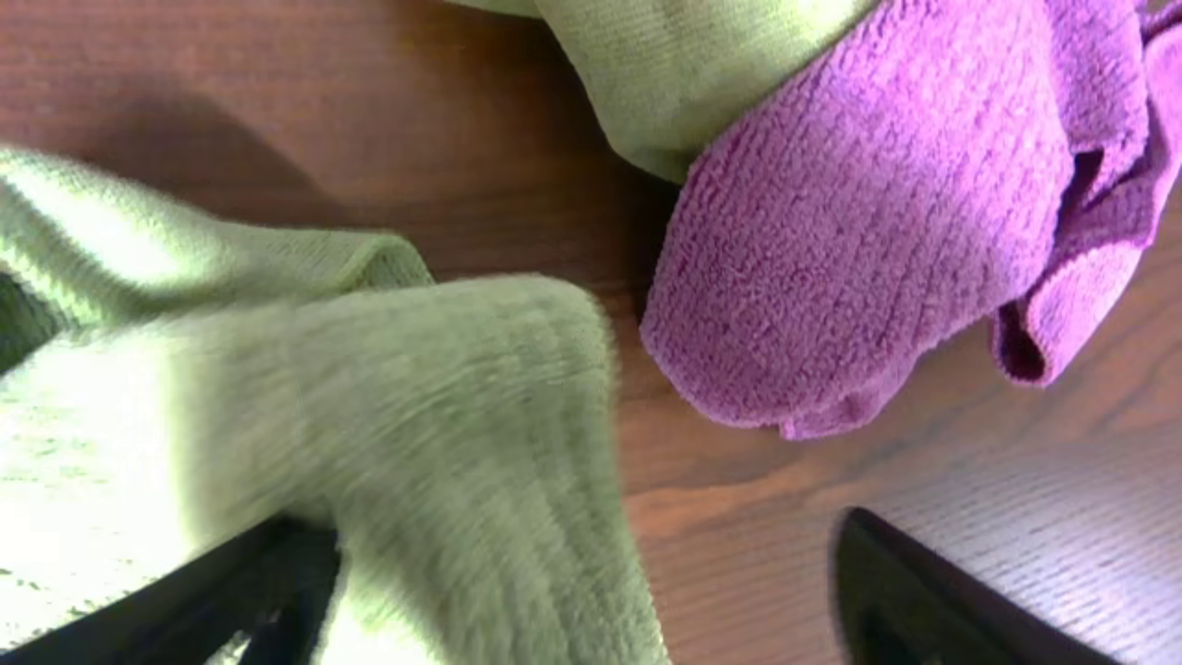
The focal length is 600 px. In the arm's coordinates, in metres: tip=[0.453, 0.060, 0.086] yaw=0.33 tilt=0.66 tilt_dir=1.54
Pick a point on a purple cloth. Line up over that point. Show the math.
Purple cloth: pixel (929, 194)
Going straight down, the gripper lands at: (545, 522)
Error right in the image: about 0.100 m
Error up in the image: about 0.081 m
Image right, in the arm's axes = (cos(yaw), sin(yaw)) = (cos(0.33), sin(0.33)) = (0.946, 0.324)
Image up, in the arm's axes = (-sin(yaw), cos(yaw)) = (-0.324, 0.946)
Move = error right * image right + error up * image up = 0.100 * (0.946, 0.324) + 0.081 * (-0.324, 0.946) = (0.068, 0.109) m
Target = tip + move = (0.453, 0.060) + (0.068, 0.109) = (0.521, 0.169) m
Length of the move = sqrt(0.068^2 + 0.109^2) = 0.128 m
Lined up before moving (within 0.02 m)? 0.128 >= 0.02, so no
